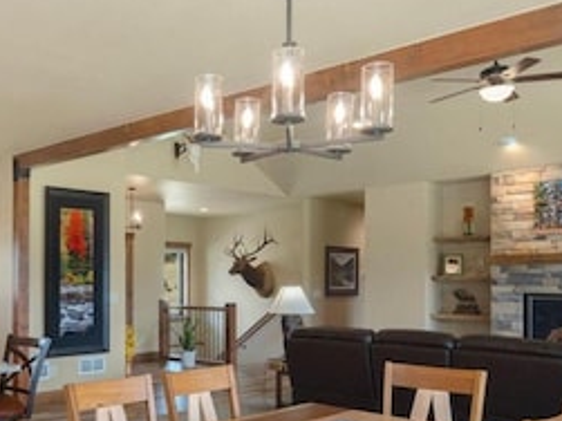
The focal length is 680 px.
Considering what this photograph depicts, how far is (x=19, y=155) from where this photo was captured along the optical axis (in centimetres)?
645

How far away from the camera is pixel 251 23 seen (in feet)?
12.0

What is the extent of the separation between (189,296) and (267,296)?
2.11 meters

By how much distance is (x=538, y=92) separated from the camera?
7.48 meters

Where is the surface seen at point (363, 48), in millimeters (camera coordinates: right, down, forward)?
(402, -862, 4104)

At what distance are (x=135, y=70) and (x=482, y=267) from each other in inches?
241

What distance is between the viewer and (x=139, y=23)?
11.6 feet

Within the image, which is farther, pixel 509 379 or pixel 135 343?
pixel 135 343

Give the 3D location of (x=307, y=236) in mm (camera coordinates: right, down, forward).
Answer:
(337, 427, 10819)

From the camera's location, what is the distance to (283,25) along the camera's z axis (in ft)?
12.1

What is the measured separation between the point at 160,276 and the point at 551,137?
15.8ft

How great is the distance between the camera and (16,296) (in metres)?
6.31

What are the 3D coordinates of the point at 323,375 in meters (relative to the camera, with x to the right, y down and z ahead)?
(0.31, 1.30, 5.45)

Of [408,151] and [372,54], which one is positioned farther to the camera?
[408,151]

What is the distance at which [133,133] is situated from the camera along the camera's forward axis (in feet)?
17.8

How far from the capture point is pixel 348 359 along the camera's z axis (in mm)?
5311

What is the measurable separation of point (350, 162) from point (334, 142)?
21.3 ft

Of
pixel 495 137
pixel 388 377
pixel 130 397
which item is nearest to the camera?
pixel 130 397

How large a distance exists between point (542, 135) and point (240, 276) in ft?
17.7

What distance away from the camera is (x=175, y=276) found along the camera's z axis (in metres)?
12.9

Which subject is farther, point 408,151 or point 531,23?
point 408,151

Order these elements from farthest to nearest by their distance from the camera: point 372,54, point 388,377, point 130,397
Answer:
point 372,54 > point 388,377 > point 130,397

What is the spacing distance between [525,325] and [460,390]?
589 cm
